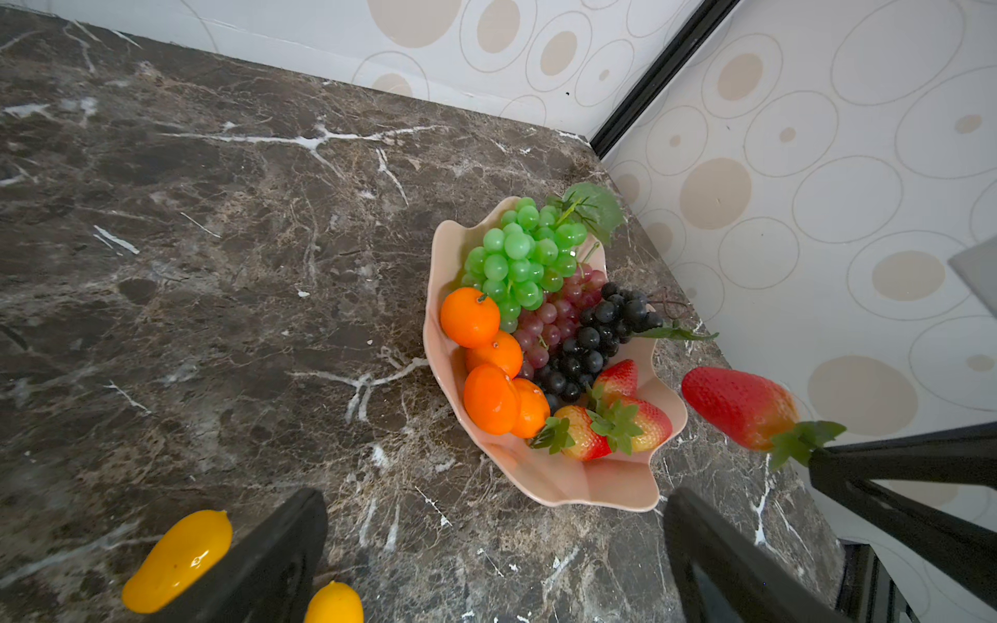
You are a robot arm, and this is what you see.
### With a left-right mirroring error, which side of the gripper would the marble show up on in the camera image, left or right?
right

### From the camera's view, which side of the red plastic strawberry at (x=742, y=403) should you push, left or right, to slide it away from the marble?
left

